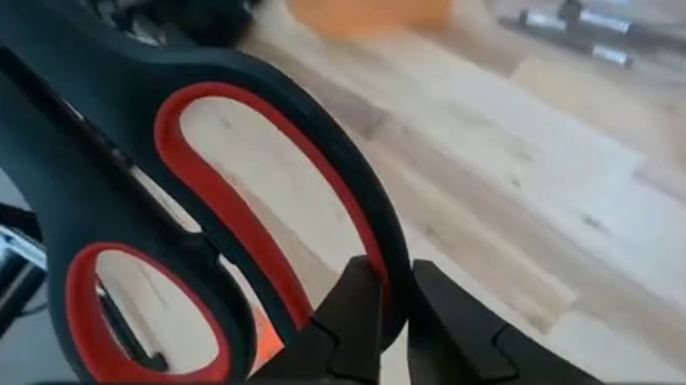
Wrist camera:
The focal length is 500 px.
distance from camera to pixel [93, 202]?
approximately 107 mm
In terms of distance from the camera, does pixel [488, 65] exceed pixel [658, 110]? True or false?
true
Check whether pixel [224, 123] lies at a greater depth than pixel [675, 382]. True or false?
true
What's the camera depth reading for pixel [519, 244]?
approximately 453 mm
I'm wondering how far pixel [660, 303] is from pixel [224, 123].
approximately 528 mm
